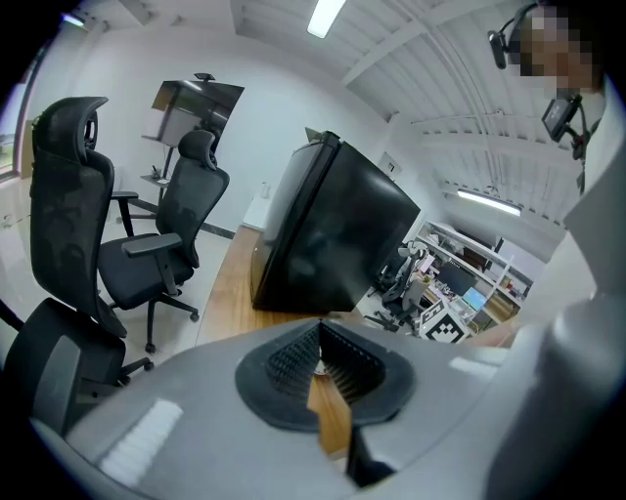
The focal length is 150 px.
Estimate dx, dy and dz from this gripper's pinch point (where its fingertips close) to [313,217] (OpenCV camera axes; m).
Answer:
(-0.012, -0.121, 0.208)

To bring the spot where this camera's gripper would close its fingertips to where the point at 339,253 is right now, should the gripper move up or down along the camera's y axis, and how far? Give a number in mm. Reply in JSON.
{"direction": "up", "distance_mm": 39}

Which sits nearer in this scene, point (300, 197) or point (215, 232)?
point (300, 197)

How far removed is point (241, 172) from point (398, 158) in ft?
7.78

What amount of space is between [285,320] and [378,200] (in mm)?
428

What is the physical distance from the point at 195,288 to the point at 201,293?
0.08 metres

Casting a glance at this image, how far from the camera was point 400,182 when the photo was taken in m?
2.22

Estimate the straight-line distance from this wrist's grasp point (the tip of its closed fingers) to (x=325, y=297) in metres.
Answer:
0.37

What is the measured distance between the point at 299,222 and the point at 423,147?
3.19m

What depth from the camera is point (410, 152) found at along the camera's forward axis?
2020 mm

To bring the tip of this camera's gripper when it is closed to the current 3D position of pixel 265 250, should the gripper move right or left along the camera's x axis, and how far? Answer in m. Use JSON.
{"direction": "left", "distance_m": 0.147}

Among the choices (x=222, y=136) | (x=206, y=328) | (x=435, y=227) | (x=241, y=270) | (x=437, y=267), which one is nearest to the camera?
(x=206, y=328)

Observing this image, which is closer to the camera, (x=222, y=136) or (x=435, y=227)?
(x=222, y=136)

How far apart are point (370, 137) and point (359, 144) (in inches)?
9.22

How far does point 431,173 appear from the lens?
2438mm

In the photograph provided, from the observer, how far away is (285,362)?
0.07m

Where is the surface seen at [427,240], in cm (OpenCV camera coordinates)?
(254.4, -16.8, 287.7)

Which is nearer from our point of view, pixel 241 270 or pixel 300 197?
pixel 300 197

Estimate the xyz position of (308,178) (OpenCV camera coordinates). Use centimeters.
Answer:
(-1.3, -14.1, 28.1)

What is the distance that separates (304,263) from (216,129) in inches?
70.54

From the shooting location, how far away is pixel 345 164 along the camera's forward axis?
0.922 feet

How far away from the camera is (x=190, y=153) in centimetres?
58.0

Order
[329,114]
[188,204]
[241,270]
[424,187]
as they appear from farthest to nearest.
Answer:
[424,187] > [329,114] > [188,204] > [241,270]

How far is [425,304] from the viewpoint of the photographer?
2.57 m

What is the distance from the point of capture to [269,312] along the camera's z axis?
41.5cm

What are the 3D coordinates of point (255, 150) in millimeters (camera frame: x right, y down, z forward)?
(-736, -1210, 1571)

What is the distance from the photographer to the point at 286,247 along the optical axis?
33.5 centimetres
